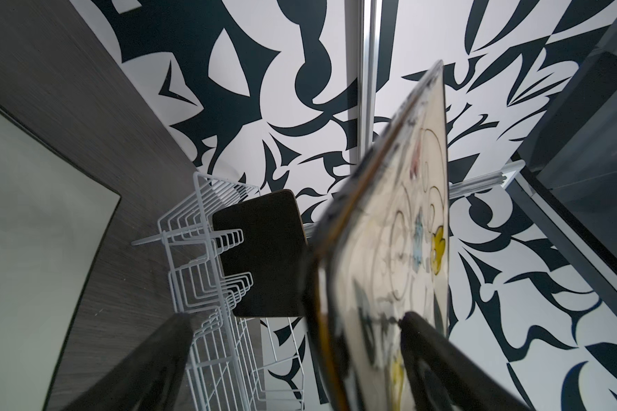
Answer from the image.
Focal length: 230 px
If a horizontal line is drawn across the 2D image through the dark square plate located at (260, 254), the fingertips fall below it.
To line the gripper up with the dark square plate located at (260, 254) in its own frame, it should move 5 centimetres to the left and 20 centimetres down.
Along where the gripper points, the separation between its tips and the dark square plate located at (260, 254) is 28 centimetres.
